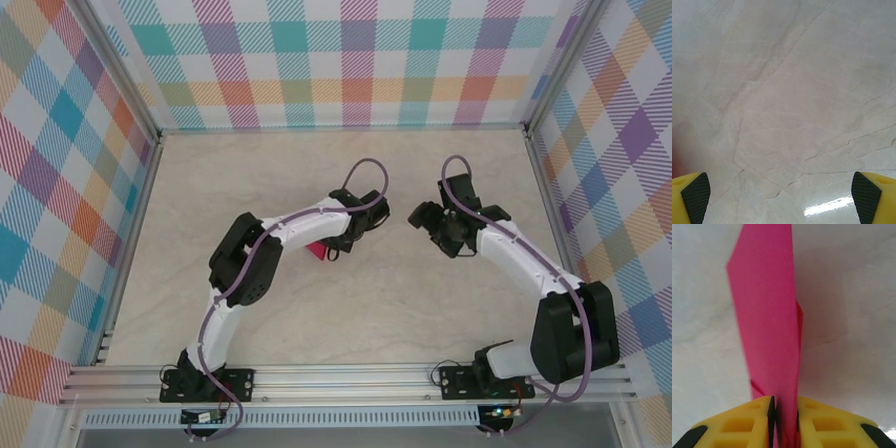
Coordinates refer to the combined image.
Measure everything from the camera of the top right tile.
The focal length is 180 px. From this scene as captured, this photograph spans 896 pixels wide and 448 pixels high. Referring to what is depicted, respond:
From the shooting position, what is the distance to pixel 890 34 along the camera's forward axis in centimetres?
14.8

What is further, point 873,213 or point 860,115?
point 860,115

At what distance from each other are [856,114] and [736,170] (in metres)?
0.165

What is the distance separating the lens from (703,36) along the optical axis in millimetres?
226

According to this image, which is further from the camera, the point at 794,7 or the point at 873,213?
the point at 794,7

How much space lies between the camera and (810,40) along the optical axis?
17.4cm

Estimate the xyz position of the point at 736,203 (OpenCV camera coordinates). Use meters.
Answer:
(-0.065, 0.127, 0.250)

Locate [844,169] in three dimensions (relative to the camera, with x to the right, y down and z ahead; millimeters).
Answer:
(60, 57, 181)

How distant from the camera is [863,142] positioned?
0.170 meters

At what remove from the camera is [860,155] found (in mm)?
173

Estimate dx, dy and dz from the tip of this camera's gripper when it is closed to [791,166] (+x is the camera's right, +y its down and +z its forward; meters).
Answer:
(0.010, 0.026, 0.112)

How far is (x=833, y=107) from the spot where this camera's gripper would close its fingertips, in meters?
0.104

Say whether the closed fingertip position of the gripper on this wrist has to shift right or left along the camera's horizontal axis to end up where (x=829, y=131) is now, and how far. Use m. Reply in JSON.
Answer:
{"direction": "right", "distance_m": 0.046}

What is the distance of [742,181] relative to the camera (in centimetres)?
23.9

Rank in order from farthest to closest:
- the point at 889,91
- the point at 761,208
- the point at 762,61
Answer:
the point at 761,208
the point at 762,61
the point at 889,91

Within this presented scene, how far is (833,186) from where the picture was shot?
0.188 m

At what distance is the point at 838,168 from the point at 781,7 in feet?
0.553

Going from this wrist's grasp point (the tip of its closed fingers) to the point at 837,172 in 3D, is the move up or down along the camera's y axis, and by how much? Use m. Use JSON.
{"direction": "down", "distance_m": 0.025}

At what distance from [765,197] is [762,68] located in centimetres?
15.7

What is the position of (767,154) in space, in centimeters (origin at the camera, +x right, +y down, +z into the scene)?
(-1.9, 5.0, 21.5)

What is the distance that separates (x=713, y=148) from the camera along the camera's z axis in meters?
0.252

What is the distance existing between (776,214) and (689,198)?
0.585 feet

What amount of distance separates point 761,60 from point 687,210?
159 millimetres

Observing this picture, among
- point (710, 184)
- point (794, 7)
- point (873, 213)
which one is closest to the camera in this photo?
point (873, 213)

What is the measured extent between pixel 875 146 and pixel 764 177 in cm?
13.0

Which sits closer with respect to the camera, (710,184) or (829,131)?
(829,131)

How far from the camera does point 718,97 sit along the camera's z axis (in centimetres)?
23.2
